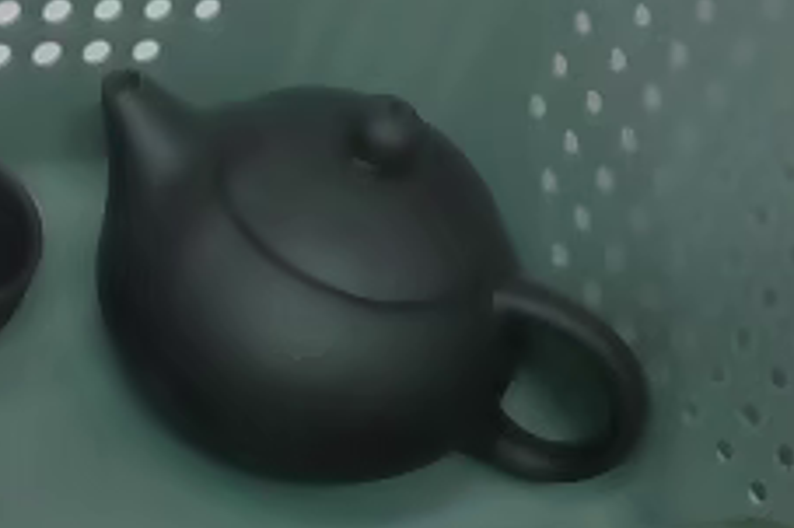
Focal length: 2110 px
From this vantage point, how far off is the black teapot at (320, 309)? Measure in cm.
The black teapot at (320, 309) sits about 37.0 centimetres away.

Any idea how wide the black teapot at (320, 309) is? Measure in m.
Best guess: 0.084 metres.

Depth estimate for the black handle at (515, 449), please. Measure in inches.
About 16.0 inches.

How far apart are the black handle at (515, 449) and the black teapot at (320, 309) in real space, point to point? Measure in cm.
Approximately 6.0 centimetres.

